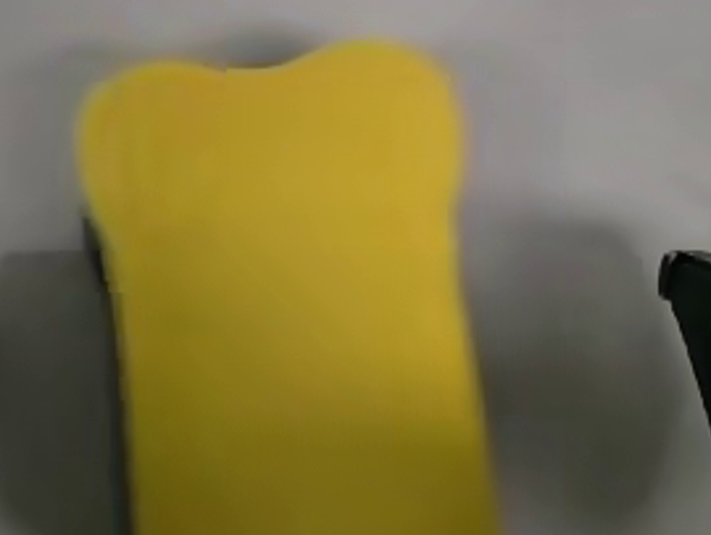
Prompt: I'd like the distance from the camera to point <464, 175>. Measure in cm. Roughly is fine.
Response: 12

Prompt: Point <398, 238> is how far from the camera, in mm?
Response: 104

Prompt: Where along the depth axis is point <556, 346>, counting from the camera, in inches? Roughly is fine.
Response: 5

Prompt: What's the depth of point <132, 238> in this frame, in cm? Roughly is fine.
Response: 10

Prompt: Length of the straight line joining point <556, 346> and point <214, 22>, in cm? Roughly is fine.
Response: 5

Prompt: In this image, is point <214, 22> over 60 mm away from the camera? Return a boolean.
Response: True

